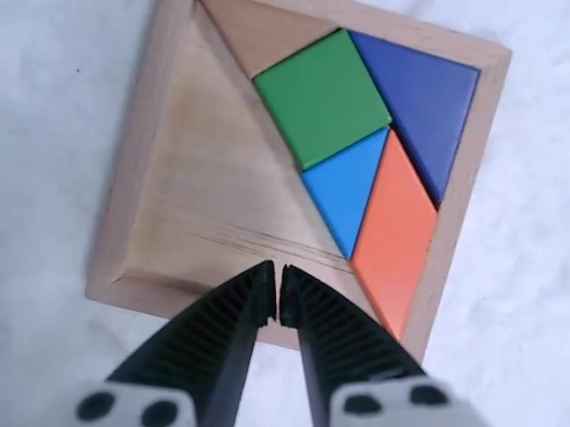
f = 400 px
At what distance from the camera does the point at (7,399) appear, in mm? Close to 141 mm.
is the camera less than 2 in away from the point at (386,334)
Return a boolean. False
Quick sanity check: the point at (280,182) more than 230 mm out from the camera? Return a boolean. False
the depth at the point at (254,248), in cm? I'd estimate 14.2 cm.
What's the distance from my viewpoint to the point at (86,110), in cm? Maybe 13.9 cm.
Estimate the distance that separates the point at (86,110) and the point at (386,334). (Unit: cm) Roughly 12.1 cm in a straight line.
